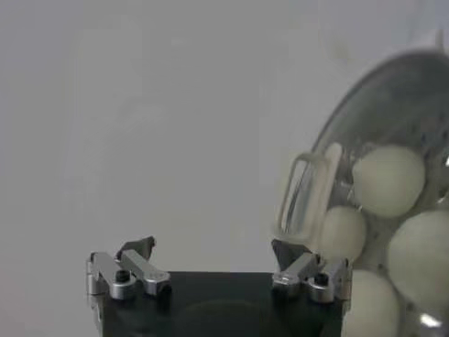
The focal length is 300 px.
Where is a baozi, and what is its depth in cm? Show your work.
Location: (388, 179)
Endpoints: (388, 146), (388, 217)
Apparent size = 217 - 146 = 71 px
Real size ~ 7.8 cm
Depth = focal length * real size / apparent size = 300 * 7.8 / 71 = 33.0 cm
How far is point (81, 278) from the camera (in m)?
0.58
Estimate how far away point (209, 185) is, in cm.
60.4
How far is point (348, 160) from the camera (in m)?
0.40
